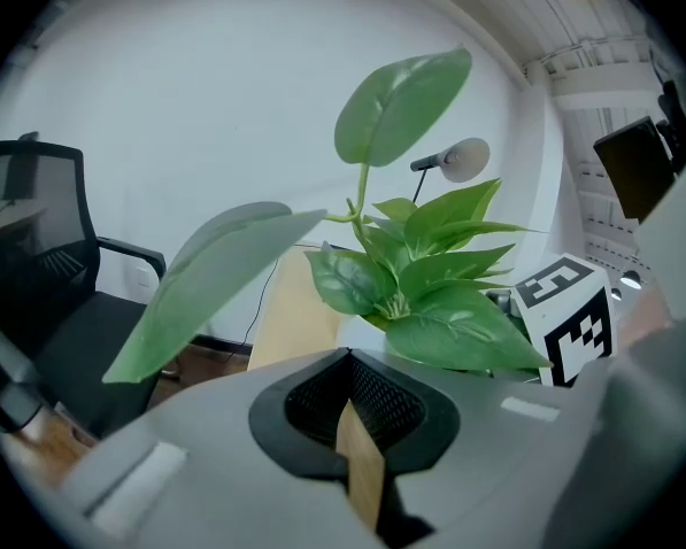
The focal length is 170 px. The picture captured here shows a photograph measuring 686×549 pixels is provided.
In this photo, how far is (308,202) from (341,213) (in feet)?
0.491

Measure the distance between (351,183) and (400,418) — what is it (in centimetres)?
77.2

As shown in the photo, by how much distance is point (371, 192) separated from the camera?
72.1 centimetres

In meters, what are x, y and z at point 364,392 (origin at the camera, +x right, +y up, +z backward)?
(0.012, -0.067, -0.088)

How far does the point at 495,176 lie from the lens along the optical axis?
0.834m

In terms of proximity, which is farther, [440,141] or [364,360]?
[440,141]

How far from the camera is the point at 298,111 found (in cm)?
51.9

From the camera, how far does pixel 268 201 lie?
0.622 m

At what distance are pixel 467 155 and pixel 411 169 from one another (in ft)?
0.792

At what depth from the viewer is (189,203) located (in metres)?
0.555

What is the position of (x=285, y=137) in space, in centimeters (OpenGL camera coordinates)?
(-22.8, 53.7, -55.2)

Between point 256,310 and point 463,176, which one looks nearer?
point 463,176

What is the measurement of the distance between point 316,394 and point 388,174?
0.844 m

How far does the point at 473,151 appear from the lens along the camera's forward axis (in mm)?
345

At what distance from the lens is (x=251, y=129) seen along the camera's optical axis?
19.94 inches

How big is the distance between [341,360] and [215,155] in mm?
836

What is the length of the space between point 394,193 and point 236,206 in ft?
2.294

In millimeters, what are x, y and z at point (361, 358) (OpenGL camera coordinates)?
(11, -50, -96)

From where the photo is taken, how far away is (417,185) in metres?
0.755

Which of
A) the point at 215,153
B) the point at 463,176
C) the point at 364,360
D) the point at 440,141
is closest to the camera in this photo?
the point at 364,360

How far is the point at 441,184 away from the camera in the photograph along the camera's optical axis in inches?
30.82

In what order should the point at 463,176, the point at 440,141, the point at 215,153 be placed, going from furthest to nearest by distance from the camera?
the point at 440,141 > the point at 215,153 > the point at 463,176

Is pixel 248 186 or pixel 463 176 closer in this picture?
pixel 463 176
